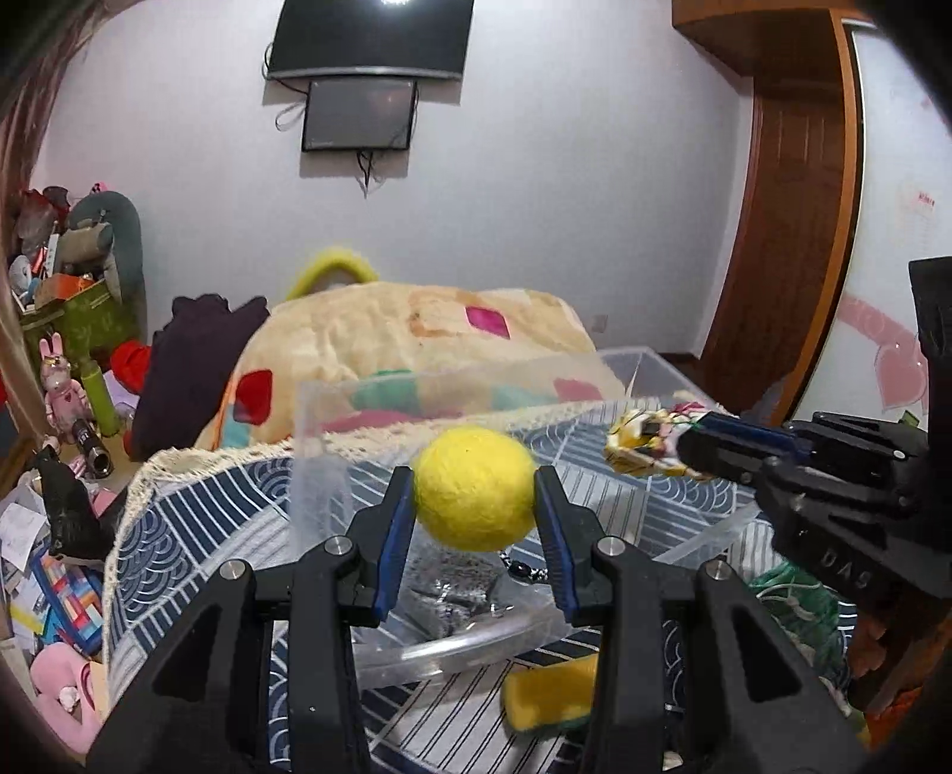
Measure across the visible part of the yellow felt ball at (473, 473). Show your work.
Real span: about 4.1 cm
Opposite edges: (472, 551), (475, 426)
Span in the image = sqrt((475 - 472)^2 + (551 - 426)^2) = 125 px
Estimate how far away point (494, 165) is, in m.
1.274
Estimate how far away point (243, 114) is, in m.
0.866
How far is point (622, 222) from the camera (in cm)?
155.2
